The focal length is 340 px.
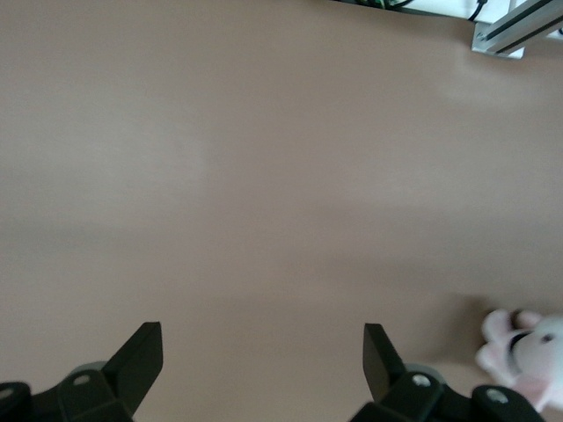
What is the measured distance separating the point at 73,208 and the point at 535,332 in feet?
2.18

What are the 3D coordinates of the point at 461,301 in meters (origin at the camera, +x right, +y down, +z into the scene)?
(0.285, 0.139, 0.546)

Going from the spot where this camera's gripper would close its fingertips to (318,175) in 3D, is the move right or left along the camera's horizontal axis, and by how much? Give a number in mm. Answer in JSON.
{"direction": "right", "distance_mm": 62}

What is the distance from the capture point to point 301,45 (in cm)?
49.2

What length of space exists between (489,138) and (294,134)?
11.94 inches

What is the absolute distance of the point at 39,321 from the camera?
0.51 m

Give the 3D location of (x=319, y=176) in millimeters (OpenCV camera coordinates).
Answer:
(53, -58, 512)

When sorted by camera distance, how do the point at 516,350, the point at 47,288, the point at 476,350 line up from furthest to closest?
the point at 476,350 > the point at 47,288 > the point at 516,350

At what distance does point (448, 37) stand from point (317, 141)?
9.90 inches

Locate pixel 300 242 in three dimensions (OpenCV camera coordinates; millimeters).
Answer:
(25, 42, 519)

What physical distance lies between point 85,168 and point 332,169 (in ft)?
1.18

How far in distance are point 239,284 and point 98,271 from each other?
0.689 ft

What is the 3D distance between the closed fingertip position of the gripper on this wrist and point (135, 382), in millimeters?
59

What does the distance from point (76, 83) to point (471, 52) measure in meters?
0.58

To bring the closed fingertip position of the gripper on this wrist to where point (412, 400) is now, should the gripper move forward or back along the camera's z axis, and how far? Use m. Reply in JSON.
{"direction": "back", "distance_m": 0.069}

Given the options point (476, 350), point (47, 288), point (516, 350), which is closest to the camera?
point (516, 350)

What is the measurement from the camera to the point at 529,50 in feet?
1.69

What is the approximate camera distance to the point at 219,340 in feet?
1.73

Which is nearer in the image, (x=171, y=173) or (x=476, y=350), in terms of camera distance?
(x=171, y=173)

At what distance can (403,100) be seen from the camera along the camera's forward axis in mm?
509

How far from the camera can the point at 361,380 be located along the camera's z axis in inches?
21.57

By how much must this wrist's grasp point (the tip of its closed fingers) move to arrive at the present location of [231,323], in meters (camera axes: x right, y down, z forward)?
(-0.071, 0.106, 0.361)

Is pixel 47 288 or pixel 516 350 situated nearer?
pixel 516 350

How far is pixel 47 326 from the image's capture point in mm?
508

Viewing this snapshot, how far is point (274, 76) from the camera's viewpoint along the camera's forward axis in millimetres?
494

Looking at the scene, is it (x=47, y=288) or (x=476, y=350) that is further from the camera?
(x=476, y=350)

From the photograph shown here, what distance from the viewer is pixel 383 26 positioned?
19.59 inches
